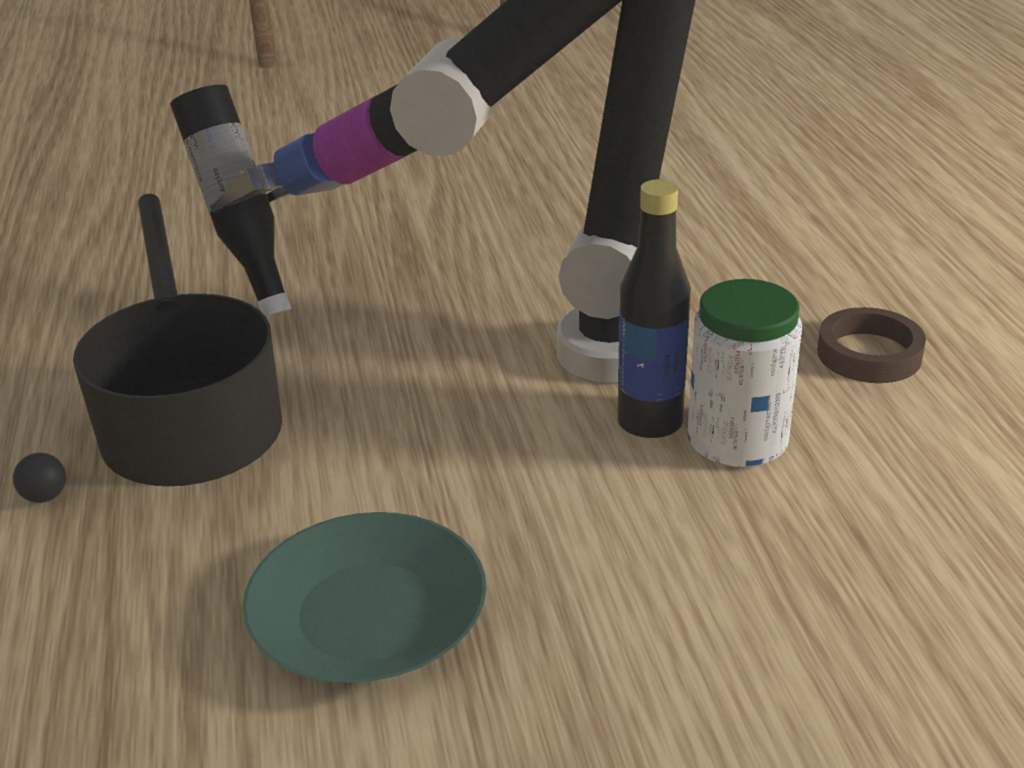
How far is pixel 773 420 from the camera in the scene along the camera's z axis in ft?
3.500

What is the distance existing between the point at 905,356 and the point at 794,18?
3.398 feet

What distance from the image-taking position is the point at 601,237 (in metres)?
1.142

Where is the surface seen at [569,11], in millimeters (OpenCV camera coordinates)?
(46, -299, 1020)

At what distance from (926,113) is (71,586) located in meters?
1.271

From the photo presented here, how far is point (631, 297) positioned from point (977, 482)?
331 mm

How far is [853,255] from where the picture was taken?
4.590 ft

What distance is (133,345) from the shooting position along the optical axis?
1181 millimetres

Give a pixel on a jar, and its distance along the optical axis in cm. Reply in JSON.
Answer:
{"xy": [743, 372], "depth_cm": 103.4}

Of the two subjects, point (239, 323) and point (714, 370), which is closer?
point (714, 370)

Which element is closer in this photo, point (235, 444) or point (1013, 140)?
point (235, 444)

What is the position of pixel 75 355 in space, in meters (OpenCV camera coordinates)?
(-0.378, -0.025, 1.099)

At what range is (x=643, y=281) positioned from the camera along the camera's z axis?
3.460 ft

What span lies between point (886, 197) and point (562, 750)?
0.910 m

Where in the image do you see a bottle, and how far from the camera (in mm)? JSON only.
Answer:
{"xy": [217, 173], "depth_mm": 1247}

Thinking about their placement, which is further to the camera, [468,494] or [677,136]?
[677,136]

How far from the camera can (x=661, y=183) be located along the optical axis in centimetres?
103.5

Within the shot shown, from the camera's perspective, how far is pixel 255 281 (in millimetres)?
1268

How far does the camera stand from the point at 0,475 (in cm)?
111.7
